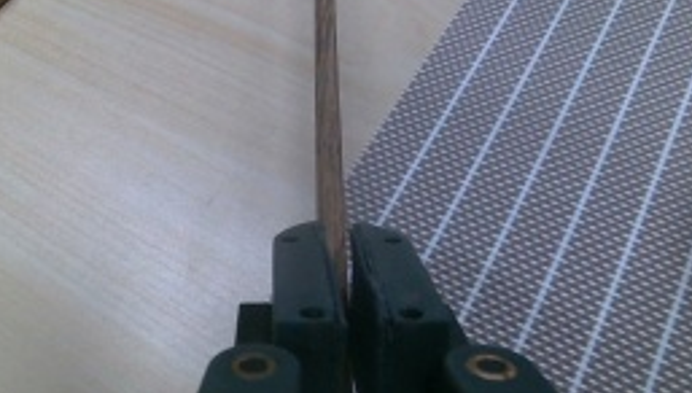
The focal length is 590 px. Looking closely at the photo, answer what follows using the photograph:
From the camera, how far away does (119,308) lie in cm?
12.2

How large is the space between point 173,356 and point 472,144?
88mm

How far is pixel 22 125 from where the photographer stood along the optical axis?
0.145m

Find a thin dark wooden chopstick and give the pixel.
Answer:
(327, 76)

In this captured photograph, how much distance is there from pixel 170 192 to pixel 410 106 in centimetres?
6.5

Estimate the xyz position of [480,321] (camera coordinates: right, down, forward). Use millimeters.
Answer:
(28, 27, 126)

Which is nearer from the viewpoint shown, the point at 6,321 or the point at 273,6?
the point at 6,321

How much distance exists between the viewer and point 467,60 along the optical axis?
0.164 metres

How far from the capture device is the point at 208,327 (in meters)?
0.122

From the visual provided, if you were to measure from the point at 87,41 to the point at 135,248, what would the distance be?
0.225 ft

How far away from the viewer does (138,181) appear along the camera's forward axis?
139mm

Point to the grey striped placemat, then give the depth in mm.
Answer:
(588, 170), 148 mm

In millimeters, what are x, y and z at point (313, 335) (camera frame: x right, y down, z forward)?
(-4, 18, 76)

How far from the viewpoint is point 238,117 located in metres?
0.151

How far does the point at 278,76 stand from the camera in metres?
0.158

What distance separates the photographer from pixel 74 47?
160 millimetres

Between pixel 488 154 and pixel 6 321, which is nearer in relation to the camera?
pixel 6 321

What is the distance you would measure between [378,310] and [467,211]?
0.066 m
